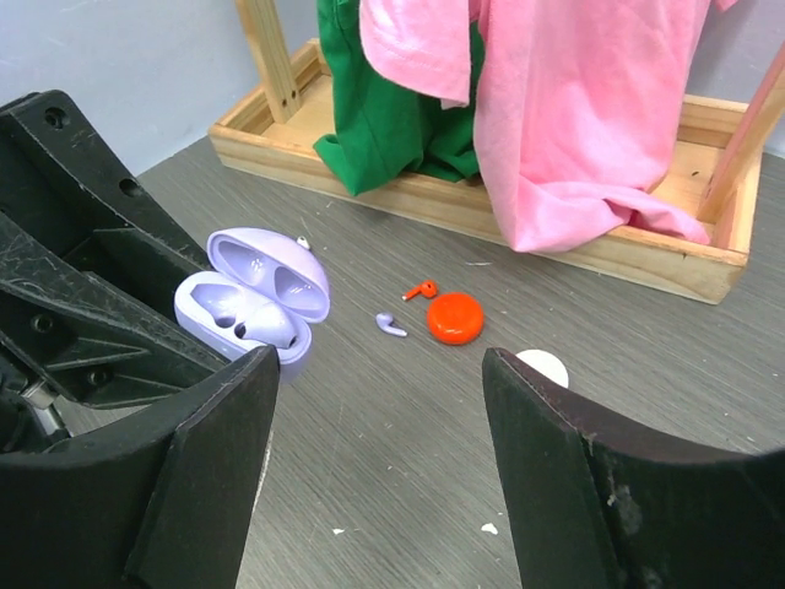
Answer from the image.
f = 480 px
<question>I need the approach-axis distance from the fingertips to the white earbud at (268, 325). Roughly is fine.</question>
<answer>1 cm</answer>
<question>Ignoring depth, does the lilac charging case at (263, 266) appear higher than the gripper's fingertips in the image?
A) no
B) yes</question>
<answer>B) yes</answer>
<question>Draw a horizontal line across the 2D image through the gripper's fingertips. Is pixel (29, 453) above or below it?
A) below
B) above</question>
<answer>A) below</answer>
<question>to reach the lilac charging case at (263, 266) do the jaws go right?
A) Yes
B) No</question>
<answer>B) No</answer>
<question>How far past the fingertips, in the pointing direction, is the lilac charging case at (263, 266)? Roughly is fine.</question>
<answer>3 cm</answer>
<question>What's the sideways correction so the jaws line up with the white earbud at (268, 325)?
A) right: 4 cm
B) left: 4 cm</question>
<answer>B) left: 4 cm</answer>
